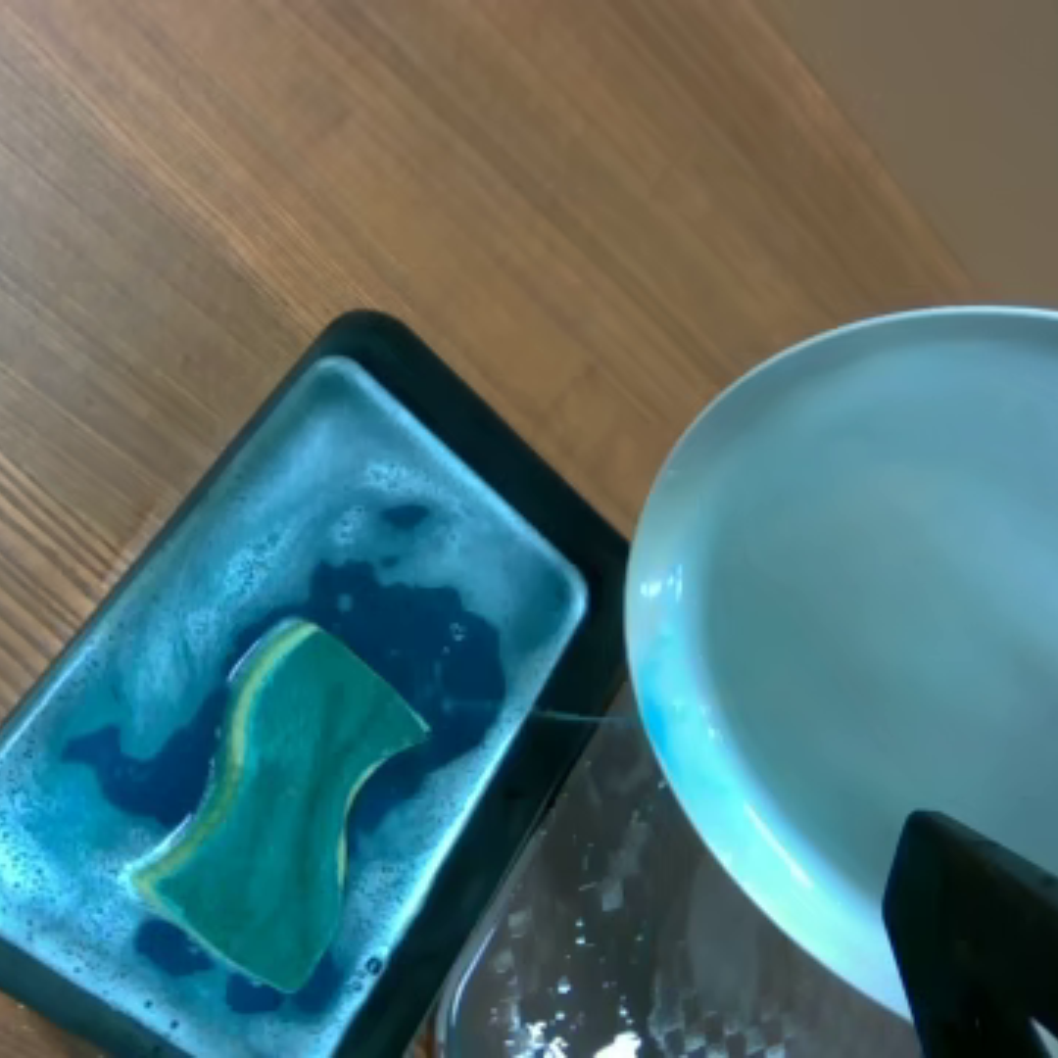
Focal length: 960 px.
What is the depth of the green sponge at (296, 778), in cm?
35.6
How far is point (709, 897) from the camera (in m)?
0.458
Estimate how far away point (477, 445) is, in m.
0.430
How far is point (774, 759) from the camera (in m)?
0.265
